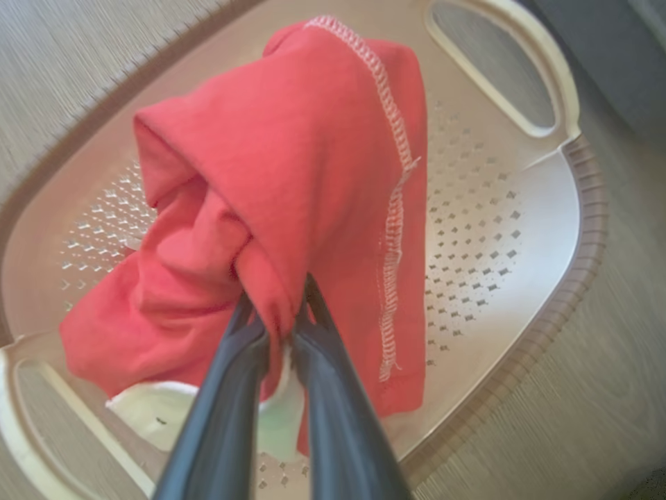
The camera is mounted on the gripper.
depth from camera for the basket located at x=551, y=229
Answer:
8.1 inches
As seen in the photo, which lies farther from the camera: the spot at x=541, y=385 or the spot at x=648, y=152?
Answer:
The spot at x=541, y=385
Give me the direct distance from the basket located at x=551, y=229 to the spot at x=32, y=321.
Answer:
11.5 inches
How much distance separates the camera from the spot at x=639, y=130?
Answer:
11.7 inches
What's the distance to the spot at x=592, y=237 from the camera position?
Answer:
7.2 inches
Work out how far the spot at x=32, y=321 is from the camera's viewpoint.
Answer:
6.5 inches
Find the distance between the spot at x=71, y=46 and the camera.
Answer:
11.8 inches
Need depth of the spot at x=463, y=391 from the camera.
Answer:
7.7 inches
